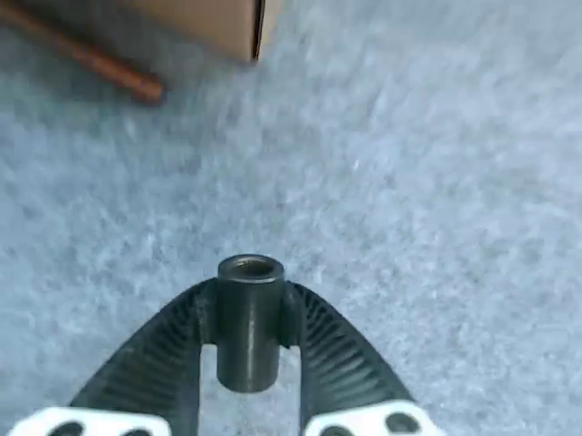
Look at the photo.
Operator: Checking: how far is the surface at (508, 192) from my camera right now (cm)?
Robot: Approx. 17.2 centimetres.
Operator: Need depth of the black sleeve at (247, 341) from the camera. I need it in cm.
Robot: Approx. 11.2 centimetres.
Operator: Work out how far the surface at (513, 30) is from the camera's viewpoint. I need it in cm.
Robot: Approx. 17.1 centimetres.
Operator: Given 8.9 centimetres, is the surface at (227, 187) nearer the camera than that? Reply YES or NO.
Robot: NO.
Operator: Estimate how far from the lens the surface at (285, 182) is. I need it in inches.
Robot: Approx. 6.3 inches.
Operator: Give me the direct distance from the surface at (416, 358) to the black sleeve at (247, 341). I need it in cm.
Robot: Approx. 8.6 centimetres.
